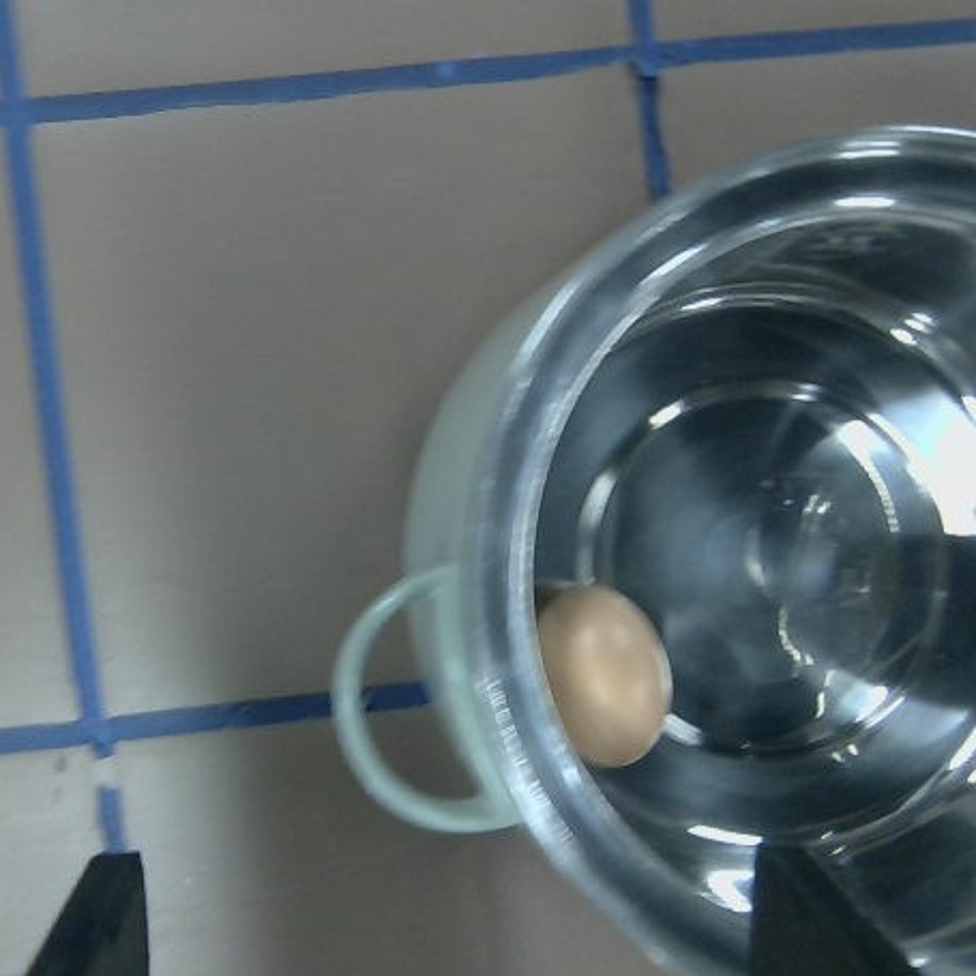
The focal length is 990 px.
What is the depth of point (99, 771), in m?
0.382
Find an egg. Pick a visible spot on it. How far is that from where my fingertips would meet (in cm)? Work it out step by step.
Where the fingertips would meet: pixel (441, 875), depth ≈ 16.0 cm
Egg: pixel (603, 653), depth ≈ 31.3 cm
Forward = object depth - fingertip depth = 31.3 - 16.0 = 15.3 cm
Right of the fingertips ≈ 6.3 cm
Down from the fingertips ≈ -1.5 cm
Distance = √(forward² + right² + down²) = √(15.3² + 6.3² + (-1.5)²) = 16.6 cm
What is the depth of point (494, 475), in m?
0.256
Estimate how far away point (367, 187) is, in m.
0.387
